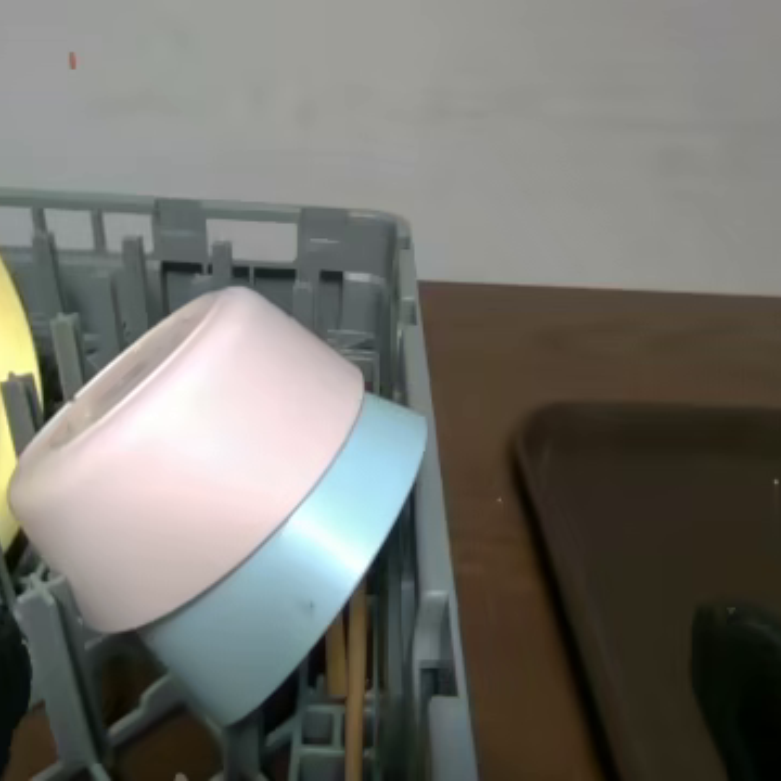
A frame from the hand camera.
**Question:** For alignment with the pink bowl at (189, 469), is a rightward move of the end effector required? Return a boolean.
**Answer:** False

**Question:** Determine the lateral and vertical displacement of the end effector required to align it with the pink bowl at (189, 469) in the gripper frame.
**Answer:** Left: 4.0cm; down: 2.5cm

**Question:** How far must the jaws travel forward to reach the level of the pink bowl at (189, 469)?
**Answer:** 8.2cm

